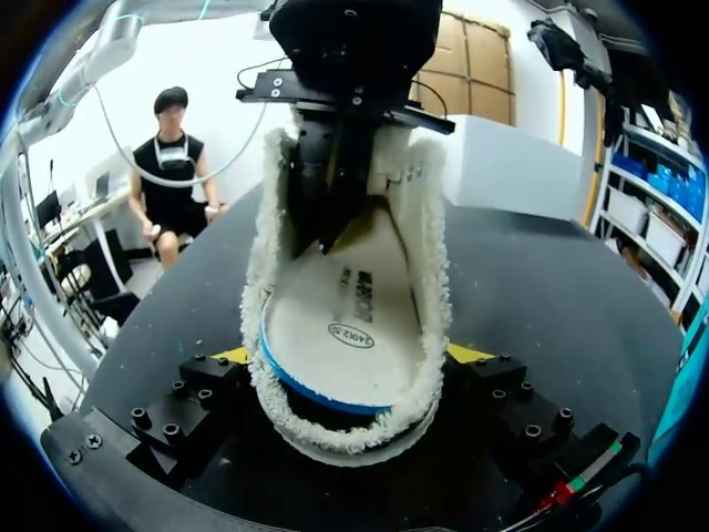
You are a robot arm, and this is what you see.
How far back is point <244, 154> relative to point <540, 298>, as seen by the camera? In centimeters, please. Point <244, 154> sits 121.5 cm further back.
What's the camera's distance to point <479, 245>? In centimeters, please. 22.4 cm or so.
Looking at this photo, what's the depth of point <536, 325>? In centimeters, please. 12.6 cm or so.
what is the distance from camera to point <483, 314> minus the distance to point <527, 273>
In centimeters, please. My estimate is -3.8 cm.
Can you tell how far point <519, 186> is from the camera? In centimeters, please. Roughly 30.2 cm.
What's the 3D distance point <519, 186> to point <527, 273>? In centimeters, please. Estimated: 21.1 cm.
